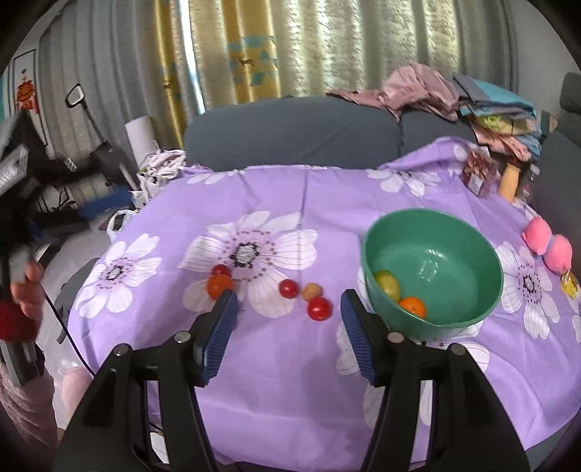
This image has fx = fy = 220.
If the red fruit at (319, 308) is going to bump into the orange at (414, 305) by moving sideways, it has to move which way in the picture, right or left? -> Right.
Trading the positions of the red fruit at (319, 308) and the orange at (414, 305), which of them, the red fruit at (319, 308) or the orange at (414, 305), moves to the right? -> The red fruit.
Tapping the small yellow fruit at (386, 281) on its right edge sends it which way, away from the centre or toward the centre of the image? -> Toward the centre.
